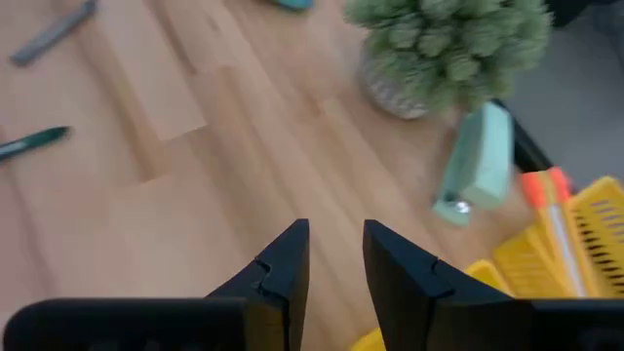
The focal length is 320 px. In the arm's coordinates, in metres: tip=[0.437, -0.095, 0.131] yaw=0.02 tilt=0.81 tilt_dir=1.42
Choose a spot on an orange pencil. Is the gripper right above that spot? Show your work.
Orange pencil: pixel (546, 195)
Spot straight below the gripper: (291, 280)
Error right in the image ≈ 0.166 m
Error up in the image ≈ 0.051 m
Image right, in the arm's axes = (cos(yaw), sin(yaw)) = (cos(0.02), sin(0.02)) = (1.000, 0.020)
Image up, in the arm's axes = (-sin(yaw), cos(yaw)) = (-0.020, 1.000)
Move = error right × image right + error up × image up = 0.166 × (1.000, 0.020) + 0.051 × (-0.020, 1.000) = (0.165, 0.054) m
Goal = tip + move = (0.437, -0.095) + (0.165, 0.054) = (0.602, -0.041) m
Length of the move = √(0.165² + 0.054²) = 0.174 m
Lined up (within 0.02 m)? 0.174 ≥ 0.02, so no
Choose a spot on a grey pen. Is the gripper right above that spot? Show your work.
Grey pen: pixel (54, 35)
Spot straight below the gripper: (291, 280)
Error right in the image ≈ -0.207 m
Error up in the image ≈ 0.186 m
Image right, in the arm's axes = (cos(yaw), sin(yaw)) = (cos(0.02), sin(0.02)) = (1.000, 0.020)
Image up, in the arm's axes = (-sin(yaw), cos(yaw)) = (-0.020, 1.000)
Move = error right × image right + error up × image up = -0.207 × (1.000, 0.020) + 0.186 × (-0.020, 1.000) = (-0.211, 0.182) m
Goal = tip + move = (0.437, -0.095) + (-0.211, 0.182) = (0.226, 0.087) m
Length of the move = √((-0.211)² + 0.182²) = 0.279 m
Lined up (within 0.02 m)? 0.279 ≥ 0.02, so no
